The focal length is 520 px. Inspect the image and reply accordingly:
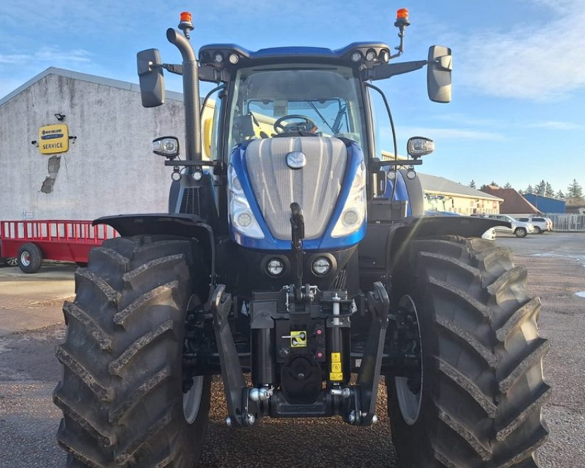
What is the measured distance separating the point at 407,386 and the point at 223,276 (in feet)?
4.29

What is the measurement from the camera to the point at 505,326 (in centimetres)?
240

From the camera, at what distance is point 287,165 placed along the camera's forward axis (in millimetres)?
2881

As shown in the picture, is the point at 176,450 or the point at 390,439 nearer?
the point at 176,450

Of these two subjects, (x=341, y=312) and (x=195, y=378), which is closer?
(x=341, y=312)

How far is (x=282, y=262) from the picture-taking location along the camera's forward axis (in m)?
2.81

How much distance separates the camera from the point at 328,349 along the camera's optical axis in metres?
2.61

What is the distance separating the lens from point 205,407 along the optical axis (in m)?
3.21

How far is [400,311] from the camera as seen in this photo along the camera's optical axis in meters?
2.97

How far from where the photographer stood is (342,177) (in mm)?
2929

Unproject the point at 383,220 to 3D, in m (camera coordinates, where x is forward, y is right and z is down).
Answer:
(3.79, 0.66, -0.10)

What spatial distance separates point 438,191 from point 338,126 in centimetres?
4576

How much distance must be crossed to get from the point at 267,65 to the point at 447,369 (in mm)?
2633

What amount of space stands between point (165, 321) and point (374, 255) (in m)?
1.57

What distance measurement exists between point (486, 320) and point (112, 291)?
1.76 m

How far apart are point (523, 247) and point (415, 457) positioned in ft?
89.1

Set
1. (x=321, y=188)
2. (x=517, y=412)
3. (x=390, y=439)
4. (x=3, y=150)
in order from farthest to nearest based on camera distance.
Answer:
(x=3, y=150)
(x=390, y=439)
(x=321, y=188)
(x=517, y=412)

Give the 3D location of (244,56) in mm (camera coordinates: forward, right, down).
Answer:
(3888, -352, -1301)

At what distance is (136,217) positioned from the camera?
3.06m

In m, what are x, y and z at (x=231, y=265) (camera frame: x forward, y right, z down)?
(3.22, -0.37, 0.20)

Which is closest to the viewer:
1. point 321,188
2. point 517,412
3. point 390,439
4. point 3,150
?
point 517,412

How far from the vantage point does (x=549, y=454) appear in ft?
11.0

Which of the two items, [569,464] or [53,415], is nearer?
[569,464]
